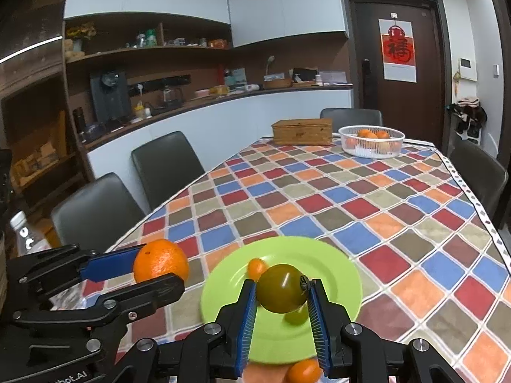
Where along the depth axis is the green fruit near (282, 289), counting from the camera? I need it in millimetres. 111mm.
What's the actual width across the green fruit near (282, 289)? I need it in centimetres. 2.7cm.
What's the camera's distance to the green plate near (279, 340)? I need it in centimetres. 24.0cm.
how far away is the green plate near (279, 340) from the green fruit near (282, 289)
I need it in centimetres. 16.5cm.
